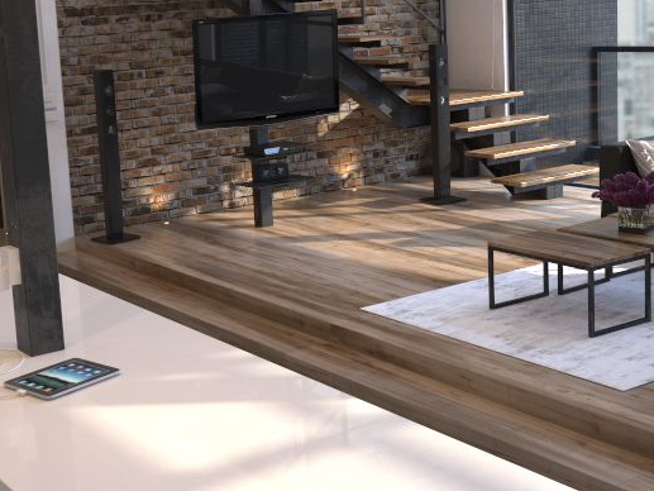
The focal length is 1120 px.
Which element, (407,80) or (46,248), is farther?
(407,80)

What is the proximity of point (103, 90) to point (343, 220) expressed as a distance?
1972 mm

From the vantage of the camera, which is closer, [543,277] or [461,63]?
[543,277]

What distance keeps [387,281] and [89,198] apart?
2.70 meters

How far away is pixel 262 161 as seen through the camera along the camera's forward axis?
26.2ft

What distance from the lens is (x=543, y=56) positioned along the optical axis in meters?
9.19

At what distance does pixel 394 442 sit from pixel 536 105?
732 centimetres

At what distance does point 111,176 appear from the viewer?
7.71 metres

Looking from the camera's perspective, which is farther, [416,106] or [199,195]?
[416,106]

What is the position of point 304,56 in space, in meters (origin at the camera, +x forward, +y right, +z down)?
(7.89, -0.16, -1.33)

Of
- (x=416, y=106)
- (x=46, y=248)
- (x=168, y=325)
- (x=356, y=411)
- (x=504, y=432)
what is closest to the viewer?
(x=356, y=411)

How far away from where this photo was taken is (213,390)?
2.68 meters

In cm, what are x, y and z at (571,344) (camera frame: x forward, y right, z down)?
(520, 108, 44)

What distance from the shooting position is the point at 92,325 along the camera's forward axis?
10.6ft

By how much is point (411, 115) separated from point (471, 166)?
2.86 feet

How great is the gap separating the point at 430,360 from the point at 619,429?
1.00 meters

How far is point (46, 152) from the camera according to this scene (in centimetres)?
290

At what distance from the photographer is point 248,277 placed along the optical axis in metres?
6.64

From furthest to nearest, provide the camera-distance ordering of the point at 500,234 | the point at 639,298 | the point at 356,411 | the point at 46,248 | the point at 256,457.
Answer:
the point at 500,234 > the point at 639,298 > the point at 46,248 > the point at 356,411 > the point at 256,457

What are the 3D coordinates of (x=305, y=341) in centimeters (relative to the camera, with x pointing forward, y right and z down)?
(573, -11, 48)

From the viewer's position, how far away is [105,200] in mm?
7763

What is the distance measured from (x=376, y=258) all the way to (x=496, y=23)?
326 cm

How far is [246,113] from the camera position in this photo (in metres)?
7.68
